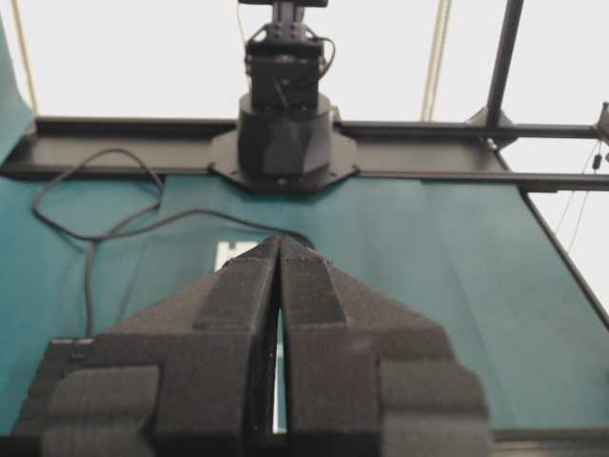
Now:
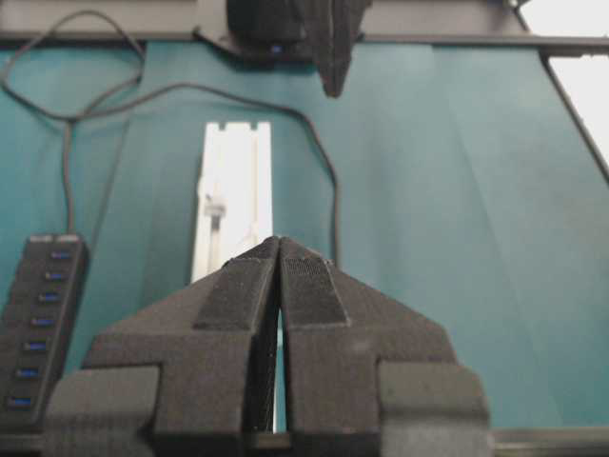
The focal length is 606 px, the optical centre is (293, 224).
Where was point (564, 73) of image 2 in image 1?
[542, 204]
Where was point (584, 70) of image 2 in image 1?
[560, 202]
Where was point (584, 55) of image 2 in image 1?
[560, 191]
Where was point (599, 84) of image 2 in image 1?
[574, 213]
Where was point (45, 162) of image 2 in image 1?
[69, 276]
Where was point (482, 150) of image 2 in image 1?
[470, 269]
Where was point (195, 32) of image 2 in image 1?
[210, 168]
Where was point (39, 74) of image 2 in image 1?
[68, 202]
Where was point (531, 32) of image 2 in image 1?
[510, 170]
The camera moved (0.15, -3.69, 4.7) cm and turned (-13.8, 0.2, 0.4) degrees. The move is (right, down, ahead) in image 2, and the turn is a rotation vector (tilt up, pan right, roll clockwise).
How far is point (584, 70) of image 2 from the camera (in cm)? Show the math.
Match in image 1: (560, 202)
Lens distortion: small
With the camera's turn undone = (560, 202) rotated by (13.8, -0.2, -0.4) degrees = (567, 50)
Parallax in y = 50 - 70 = -20 px
Pixels from centre = 50 - 224 = -174 px
Depth = (focal length * move down - pixels from centre * move ahead) / parallax = (606 * (-3.69) - (-174) * 4.7) / (-20) = (-2236.14 - (-817.8)) / (-20) = -1418.34 / (-20) = 70.9 cm
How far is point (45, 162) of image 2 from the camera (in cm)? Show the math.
Match in image 1: (69, 276)
Lens distortion: small
With the camera's turn undone = (69, 276) rotated by (13.8, -0.2, -0.4) degrees = (65, 131)
Parallax in y = 131 - 162 = -31 px
Pixels from centre = 131 - 224 = -93 px
Depth = (focal length * move down - pixels from centre * move ahead) / parallax = (606 * (-3.69) - (-93) * 4.7) / (-31) = (-2236.14 - (-437.1)) / (-31) = -1799.04 / (-31) = 58.0 cm
